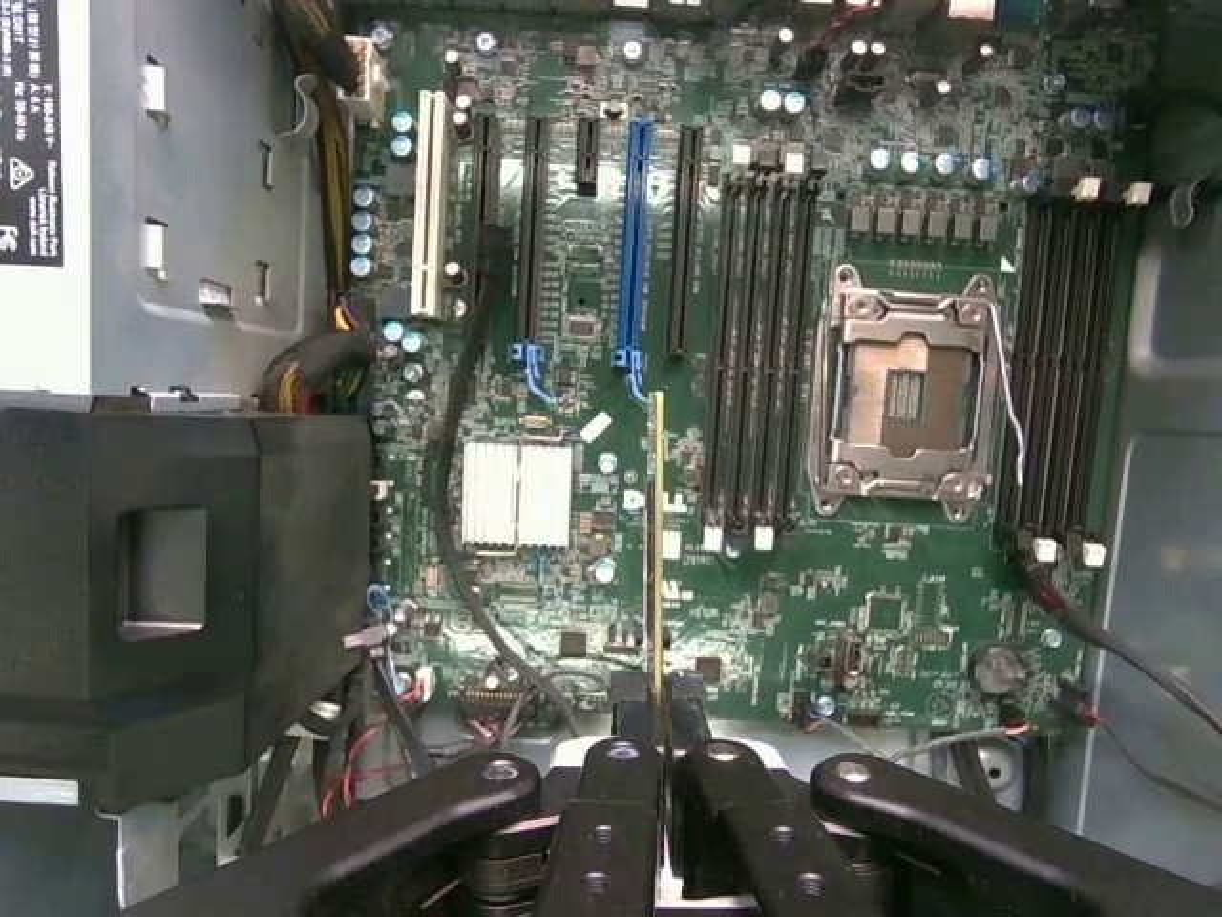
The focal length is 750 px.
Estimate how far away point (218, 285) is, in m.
0.220
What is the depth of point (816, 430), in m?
0.310
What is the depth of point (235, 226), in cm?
22.7
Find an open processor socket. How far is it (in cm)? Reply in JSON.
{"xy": [913, 392], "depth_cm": 30.9}
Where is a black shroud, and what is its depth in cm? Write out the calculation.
Location: (174, 593)
Opposite edges: (186, 413), (186, 791)
Span in the image = 791 − 413 = 378 px
Actual span ≈ 9.9 cm
Distance from the camera = focal length × actual span / span in the image = 750 × 9.9 / 378 = 19.6 cm
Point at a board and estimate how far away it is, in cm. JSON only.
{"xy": [571, 247], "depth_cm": 30.5}
